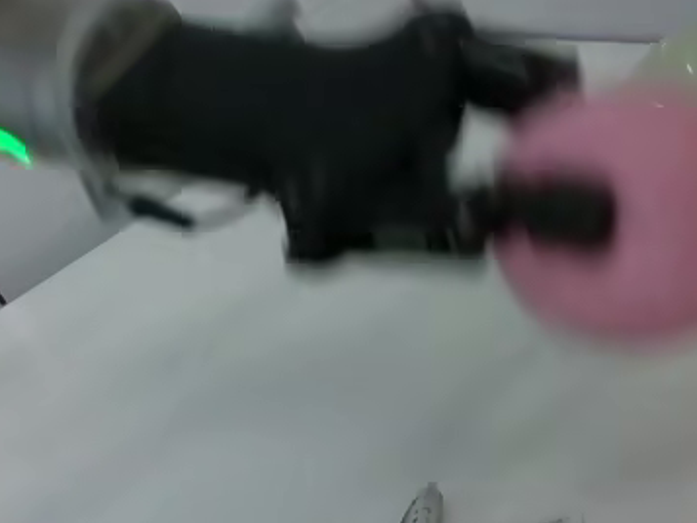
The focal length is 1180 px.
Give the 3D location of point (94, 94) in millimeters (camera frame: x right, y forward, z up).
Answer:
(-79, 370, 52)

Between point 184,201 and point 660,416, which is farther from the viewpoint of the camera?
point 184,201

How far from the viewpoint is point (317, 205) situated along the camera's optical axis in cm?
34.1

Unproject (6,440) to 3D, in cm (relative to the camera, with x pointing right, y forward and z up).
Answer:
(-19.6, 67.0, -10.2)

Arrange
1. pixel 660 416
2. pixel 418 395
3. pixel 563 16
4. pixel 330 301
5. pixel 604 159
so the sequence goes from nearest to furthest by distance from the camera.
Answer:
1. pixel 604 159
2. pixel 660 416
3. pixel 418 395
4. pixel 330 301
5. pixel 563 16

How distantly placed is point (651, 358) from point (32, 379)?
16.26 inches

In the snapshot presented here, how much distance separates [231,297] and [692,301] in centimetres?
41.4

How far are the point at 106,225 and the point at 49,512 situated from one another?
0.391 metres

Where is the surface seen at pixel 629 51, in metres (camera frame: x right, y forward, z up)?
(0.176, 0.759, 0.131)

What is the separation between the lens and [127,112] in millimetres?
369

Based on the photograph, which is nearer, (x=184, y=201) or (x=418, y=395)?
(x=418, y=395)

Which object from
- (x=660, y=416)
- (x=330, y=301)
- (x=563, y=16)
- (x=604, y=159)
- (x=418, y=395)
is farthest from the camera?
(x=563, y=16)

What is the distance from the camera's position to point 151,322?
726mm

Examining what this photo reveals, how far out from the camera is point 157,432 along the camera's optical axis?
599 mm

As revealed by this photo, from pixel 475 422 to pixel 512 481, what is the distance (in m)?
0.047

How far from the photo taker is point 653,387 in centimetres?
45.2

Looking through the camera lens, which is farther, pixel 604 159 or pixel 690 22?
pixel 690 22

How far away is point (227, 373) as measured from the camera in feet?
2.039

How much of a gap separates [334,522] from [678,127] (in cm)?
21.9

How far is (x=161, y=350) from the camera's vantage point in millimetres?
684

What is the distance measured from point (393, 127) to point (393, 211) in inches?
0.95

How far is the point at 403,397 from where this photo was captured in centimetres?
52.4

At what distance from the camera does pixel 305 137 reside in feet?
1.140
